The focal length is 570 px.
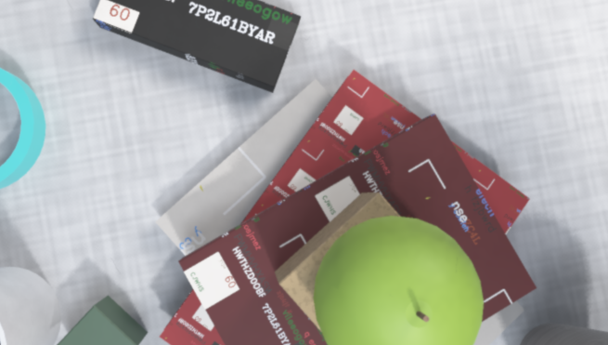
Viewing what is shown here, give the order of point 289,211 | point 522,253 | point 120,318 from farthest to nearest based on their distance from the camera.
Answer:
1. point 522,253
2. point 120,318
3. point 289,211

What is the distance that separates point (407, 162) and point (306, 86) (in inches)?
3.79

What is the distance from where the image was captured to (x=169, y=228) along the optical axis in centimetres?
40.3

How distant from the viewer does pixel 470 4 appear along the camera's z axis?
1.477 feet

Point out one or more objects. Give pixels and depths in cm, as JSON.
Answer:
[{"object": "block", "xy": [100, 341], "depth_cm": 37.2}, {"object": "box", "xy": [196, 19], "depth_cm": 40.5}]

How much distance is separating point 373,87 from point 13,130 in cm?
26.7

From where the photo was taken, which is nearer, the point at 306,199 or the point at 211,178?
the point at 306,199

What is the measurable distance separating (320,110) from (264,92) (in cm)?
4.7

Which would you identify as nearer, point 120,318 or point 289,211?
point 289,211

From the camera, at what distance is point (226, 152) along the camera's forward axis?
1.397 feet

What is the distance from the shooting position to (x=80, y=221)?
413mm

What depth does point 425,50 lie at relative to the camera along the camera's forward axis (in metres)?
0.445

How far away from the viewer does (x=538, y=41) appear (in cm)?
45.5

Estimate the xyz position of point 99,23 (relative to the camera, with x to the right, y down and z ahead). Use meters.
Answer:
(-0.150, -0.109, 0.406)

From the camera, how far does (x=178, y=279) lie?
16.46 inches

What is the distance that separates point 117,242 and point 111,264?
1.7 centimetres

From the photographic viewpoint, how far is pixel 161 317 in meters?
0.416

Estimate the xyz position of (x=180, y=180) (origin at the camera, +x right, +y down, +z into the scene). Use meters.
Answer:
(-0.093, 0.006, 0.421)
